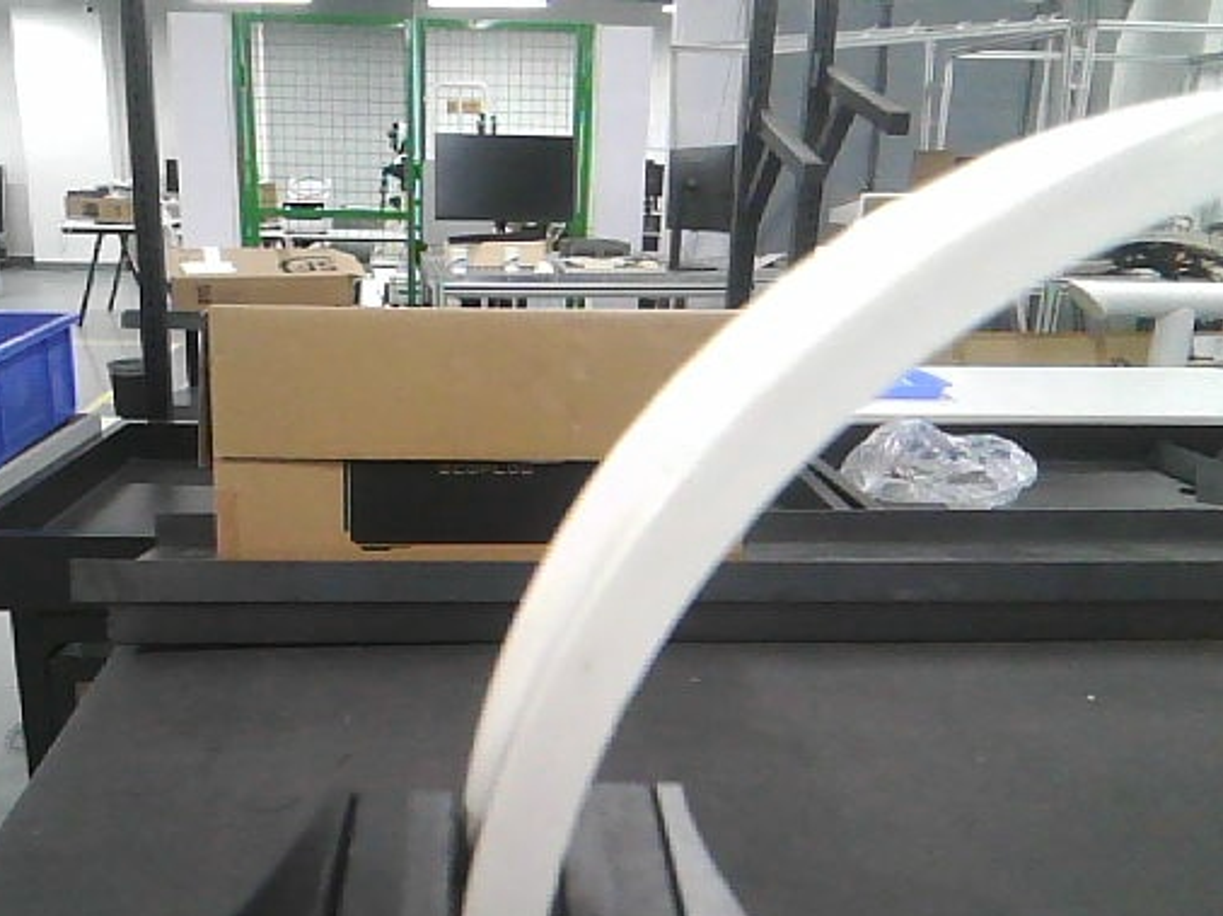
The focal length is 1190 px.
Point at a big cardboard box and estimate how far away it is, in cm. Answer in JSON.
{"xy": [375, 433], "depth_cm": 96.1}
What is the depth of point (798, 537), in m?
1.079
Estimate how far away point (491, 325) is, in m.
0.944
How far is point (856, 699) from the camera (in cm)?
92.6
